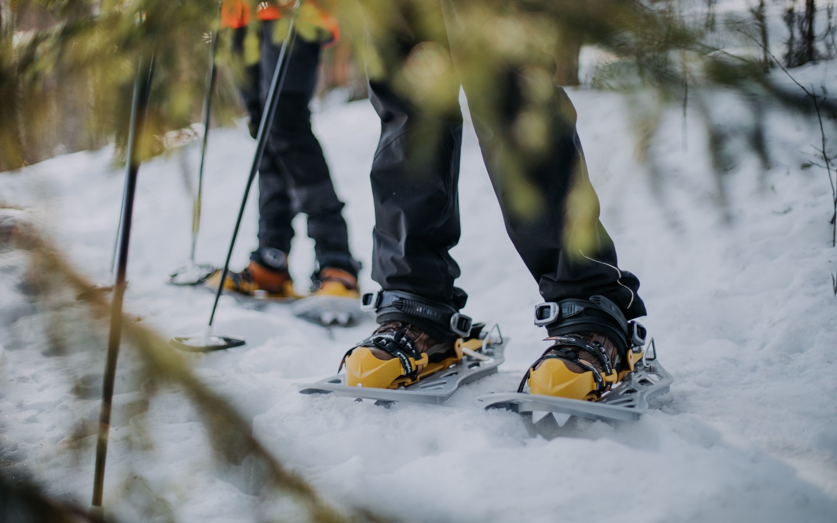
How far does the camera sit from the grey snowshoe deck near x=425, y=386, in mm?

Close to 1091 mm.

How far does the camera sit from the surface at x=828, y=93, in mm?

Close to 562 mm.

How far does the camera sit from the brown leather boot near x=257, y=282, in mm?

Close to 2005 mm.

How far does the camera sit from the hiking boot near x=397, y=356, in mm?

Close to 1072 mm.

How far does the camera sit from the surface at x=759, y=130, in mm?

Close to 602 mm.

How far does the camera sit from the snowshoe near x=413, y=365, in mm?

Close to 1091 mm.

